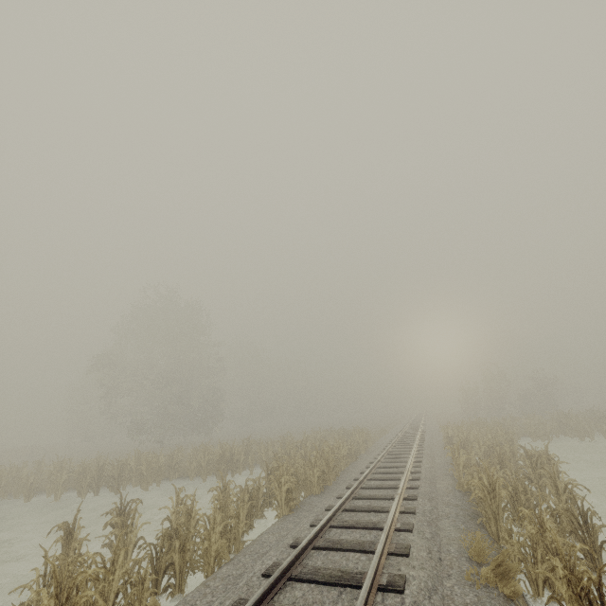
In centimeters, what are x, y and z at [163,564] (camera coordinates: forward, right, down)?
(668, -308, 577)

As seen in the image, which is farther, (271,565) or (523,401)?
(523,401)

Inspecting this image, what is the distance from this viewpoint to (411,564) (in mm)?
5488

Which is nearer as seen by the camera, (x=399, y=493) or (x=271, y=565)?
(x=271, y=565)

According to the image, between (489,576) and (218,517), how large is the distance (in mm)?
6107

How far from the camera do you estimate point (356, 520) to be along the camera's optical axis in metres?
7.71

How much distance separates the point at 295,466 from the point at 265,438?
89.6 feet

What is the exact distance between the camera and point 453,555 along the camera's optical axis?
603cm

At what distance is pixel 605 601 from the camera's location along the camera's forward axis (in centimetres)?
388

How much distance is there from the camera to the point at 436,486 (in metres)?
10.9

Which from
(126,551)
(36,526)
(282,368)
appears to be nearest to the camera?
(126,551)

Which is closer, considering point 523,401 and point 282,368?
point 523,401

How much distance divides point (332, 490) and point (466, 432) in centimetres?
1063

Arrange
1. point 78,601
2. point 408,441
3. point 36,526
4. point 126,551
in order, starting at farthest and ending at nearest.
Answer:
1. point 408,441
2. point 36,526
3. point 126,551
4. point 78,601

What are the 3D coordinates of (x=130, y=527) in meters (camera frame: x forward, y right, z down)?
(7.91, -4.51, 5.87)

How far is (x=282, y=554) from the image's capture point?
6320 mm

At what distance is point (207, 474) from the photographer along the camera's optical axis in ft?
58.1

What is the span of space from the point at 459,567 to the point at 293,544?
329cm

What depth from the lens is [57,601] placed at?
3.96 metres

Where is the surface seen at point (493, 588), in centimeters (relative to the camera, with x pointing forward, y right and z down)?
(493, 310, 464)
